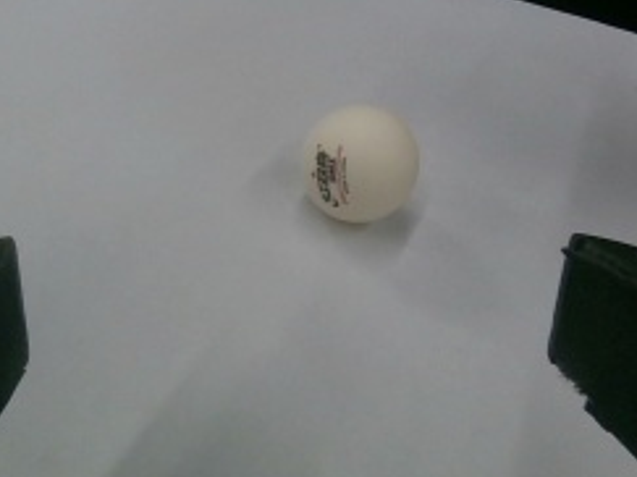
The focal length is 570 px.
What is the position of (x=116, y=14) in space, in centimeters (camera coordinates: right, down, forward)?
(-11.1, -12.3, 29.6)

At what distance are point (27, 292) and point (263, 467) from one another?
0.084 meters

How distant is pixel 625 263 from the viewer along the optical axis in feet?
0.261

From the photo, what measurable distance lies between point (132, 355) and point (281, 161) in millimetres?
106

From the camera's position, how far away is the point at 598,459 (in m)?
0.161

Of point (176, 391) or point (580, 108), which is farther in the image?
point (580, 108)

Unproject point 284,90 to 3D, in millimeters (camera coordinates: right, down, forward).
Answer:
(-17, -70, 269)

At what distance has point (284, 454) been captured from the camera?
0.141 meters

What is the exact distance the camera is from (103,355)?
0.485 feet

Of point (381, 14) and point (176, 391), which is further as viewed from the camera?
point (381, 14)

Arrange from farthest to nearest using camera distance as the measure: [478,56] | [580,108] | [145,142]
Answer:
[478,56] → [580,108] → [145,142]

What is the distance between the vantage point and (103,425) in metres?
0.135

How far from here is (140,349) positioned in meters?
0.152

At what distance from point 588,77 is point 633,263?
297 mm

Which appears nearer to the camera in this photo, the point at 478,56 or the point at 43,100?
the point at 43,100

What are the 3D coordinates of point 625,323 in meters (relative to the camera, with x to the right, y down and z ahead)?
(0.037, 0.011, 0.077)

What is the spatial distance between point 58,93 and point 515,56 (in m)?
0.255

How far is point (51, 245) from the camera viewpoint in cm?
17.1

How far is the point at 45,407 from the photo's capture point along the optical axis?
0.440ft

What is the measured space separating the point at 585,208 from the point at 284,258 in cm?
13.1

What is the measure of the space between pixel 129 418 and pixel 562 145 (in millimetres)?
229

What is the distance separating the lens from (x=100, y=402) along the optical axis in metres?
0.138

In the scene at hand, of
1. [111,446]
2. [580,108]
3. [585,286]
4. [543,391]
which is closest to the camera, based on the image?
[585,286]
